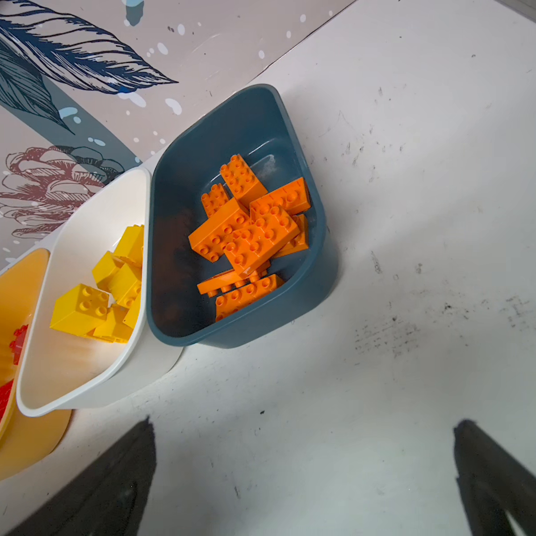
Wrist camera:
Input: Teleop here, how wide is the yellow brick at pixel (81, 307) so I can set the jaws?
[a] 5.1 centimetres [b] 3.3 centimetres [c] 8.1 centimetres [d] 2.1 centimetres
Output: [a]
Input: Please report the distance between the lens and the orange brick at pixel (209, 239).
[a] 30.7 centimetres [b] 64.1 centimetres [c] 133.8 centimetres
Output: [a]
